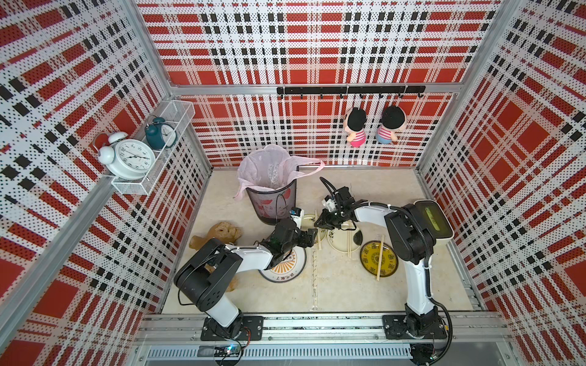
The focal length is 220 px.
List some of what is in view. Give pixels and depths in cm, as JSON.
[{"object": "green circuit board", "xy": [227, 350], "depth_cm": 70.8}, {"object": "teal alarm clock", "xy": [167, 136], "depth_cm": 76.2}, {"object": "doll with pink dress", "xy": [356, 138], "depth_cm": 100.5}, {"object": "doll with striped shirt", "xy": [385, 134], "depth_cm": 100.7}, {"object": "aluminium base rail", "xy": [288, 339], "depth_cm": 73.8}, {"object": "pink plastic bin liner", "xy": [265, 167], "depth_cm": 96.7}]
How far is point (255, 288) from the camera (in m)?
0.840
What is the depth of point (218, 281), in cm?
45.7
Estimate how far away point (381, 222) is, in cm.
65.3
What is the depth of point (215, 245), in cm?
50.4
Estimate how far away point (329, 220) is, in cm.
90.8
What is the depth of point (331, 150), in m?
1.230
